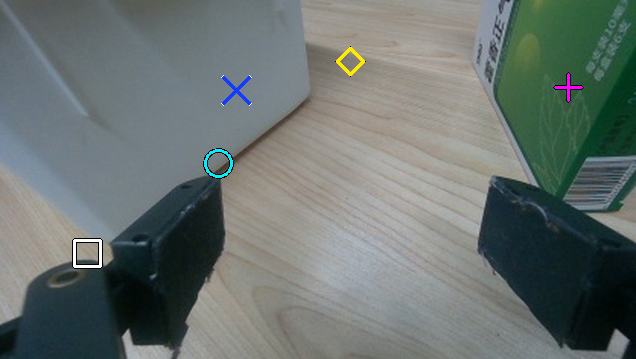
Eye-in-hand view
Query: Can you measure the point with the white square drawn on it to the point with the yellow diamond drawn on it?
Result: 220mm
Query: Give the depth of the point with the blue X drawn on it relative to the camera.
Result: 178mm
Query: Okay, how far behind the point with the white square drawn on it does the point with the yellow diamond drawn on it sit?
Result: 101mm
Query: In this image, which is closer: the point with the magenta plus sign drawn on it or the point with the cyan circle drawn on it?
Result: The point with the magenta plus sign drawn on it
